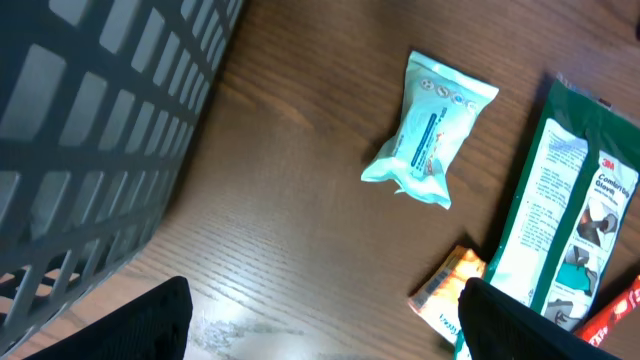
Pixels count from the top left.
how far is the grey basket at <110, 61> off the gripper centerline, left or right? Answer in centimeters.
left: 8 centimeters
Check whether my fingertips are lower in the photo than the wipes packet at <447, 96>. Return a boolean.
true
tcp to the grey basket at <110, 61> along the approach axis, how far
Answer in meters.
0.05 meters
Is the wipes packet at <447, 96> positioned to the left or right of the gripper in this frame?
right
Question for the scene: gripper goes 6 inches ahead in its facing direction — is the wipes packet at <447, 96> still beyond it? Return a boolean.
true
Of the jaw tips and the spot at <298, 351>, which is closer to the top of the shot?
the jaw tips
